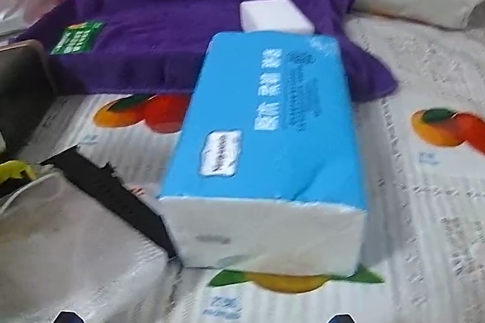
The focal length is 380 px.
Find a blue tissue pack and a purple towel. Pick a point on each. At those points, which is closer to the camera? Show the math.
Blue tissue pack: pixel (264, 186), depth ≈ 15.1 cm
Purple towel: pixel (129, 64), depth ≈ 28.6 cm
Compare the depths: 15.1 < 28.6
Closer to the camera: blue tissue pack
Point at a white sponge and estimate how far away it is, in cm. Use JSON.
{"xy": [267, 13], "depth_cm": 31.0}
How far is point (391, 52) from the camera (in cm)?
31.5
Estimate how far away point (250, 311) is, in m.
0.177
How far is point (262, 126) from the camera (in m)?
0.169
